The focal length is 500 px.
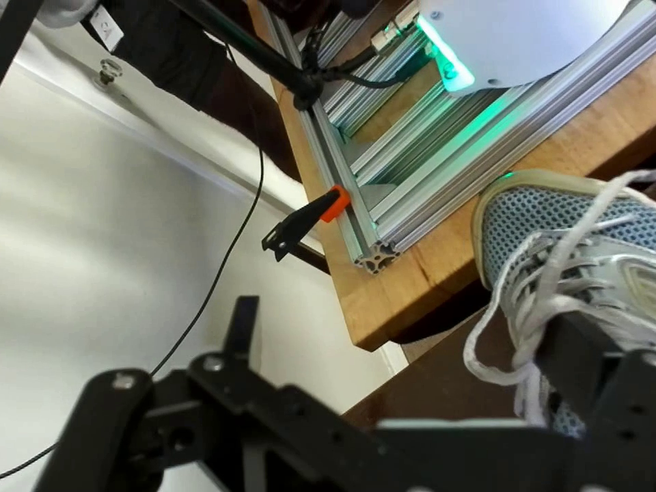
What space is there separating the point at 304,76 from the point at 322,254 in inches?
9.15

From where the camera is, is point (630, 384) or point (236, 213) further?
point (236, 213)

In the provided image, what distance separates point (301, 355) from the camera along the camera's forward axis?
1.049 metres

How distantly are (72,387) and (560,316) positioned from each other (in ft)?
2.133

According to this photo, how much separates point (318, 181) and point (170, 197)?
58.3 cm

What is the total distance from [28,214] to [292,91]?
469 millimetres

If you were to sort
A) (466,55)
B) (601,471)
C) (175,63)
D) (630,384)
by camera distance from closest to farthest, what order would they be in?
1. (601,471)
2. (630,384)
3. (466,55)
4. (175,63)

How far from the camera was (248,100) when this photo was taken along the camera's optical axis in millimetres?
1213

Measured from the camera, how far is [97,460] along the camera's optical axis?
0.274ft

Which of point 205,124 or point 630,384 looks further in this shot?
point 205,124

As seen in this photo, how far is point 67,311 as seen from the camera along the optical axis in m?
0.706

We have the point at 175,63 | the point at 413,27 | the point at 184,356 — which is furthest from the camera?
the point at 175,63

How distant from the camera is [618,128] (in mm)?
390

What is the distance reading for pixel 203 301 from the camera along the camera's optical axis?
947 millimetres

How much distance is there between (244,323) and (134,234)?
2.844 ft

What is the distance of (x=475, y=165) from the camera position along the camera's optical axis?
0.433 m

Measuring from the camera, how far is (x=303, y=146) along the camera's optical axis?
2.243ft

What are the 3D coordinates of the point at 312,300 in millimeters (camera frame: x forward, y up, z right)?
(1236, -134, -39)

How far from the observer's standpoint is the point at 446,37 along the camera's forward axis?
0.419 metres

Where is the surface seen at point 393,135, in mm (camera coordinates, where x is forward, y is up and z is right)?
(513, 112, 66)

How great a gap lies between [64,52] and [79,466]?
4.432ft

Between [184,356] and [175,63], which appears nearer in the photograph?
[184,356]

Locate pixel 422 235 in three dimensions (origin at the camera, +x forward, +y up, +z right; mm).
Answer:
(480, 10, 89)
